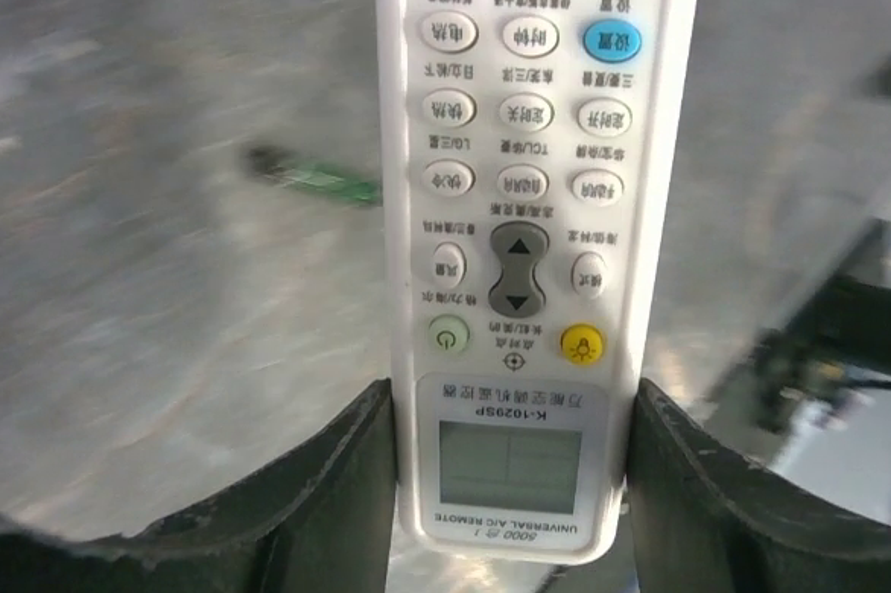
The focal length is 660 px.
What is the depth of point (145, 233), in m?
0.186
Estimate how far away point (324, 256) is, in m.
0.223
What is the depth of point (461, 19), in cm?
9.7
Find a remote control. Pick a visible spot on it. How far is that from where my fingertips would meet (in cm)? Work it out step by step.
Where the fingertips would meet: pixel (512, 388), depth ≈ 14.9 cm
Remote control: pixel (535, 26), depth ≈ 9.8 cm
Ahead = object depth - fingertip depth = 9.8 - 14.9 = -5.1 cm
Right of the fingertips ≈ 0.4 cm
Down from the fingertips ≈ -6.0 cm
Straight-line distance = √(ahead² + right² + down²) = √((-5.1)² + 0.4² + (-6.0)²) = 7.9 cm
